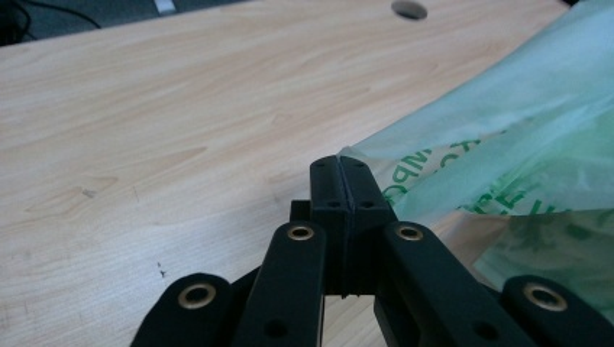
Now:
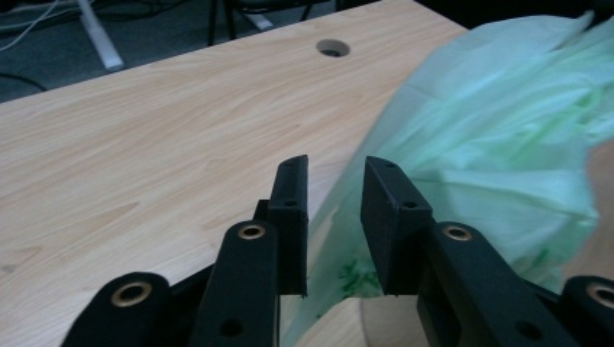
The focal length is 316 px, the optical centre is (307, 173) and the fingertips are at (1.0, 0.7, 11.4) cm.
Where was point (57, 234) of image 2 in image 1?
[130, 168]
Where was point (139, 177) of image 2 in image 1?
[208, 122]
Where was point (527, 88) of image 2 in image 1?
out of view
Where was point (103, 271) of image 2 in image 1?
[173, 209]
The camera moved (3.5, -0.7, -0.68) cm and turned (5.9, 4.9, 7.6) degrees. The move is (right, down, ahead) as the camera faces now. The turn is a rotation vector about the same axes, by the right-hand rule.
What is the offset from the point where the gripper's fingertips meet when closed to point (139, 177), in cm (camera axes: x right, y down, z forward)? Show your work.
In image 1: (208, 122)
Lens distortion: small
Without the rotation = (208, 122) rotated by (-5.9, -4.9, -7.6) degrees = (175, 169)
Disparity in x = 175 − 139 = 36 px
Pixels from centre = 175 − 307 = -132 px
Depth = (focal length × move right − pixels from centre × move ahead) ÷ disparity = (316 × 3.5 − (-132) × (-0.68)) ÷ 36 = (1106 − 89.76) ÷ 36 = 1016.24 ÷ 36 = 28.2 cm
Right of the camera = (x − centre x) × depth ÷ focal length = (139 − 307) × 28.2 ÷ 316 = -15.0 cm
Down from the camera = (y − centre y) × depth ÷ focal length = (177 − 173) × 28.2 ÷ 316 = 0.4 cm
Offset = (right, down, depth) − fingertips = (-15.0, 0.4, 28.2) − (1.0, 0.7, 11.4) = (-16.0, -0.3, 16.8) cm
Between the fingers? no
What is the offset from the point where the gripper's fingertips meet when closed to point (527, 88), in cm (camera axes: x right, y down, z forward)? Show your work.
In image 1: out of view, so can't triangulate
Depth by eye ≈ 12.0 cm
Right of the camera ≈ 8.5 cm
Down from the camera ≈ -3.3 cm
Offset = (right, down, depth) − fingertips = (8.5, -3.3, 12.0) − (1.0, 0.7, 11.4) = (7.5, -4.0, 0.6) cm
Between the fingers? no
